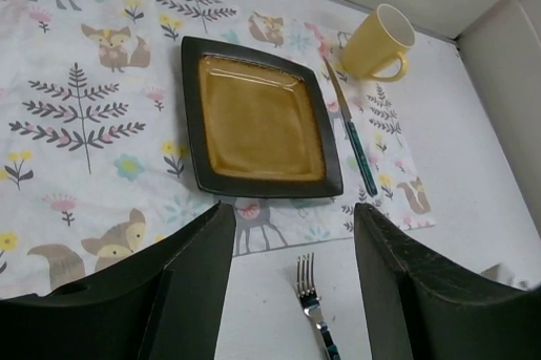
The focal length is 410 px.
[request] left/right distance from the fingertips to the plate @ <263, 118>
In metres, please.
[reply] That's 0.048 metres left.
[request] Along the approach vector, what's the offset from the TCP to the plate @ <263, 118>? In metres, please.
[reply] 0.284 metres from the fingertips.
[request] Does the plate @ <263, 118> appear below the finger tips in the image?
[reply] No.
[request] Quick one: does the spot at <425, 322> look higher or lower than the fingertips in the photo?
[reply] The spot at <425, 322> is lower in the photo.
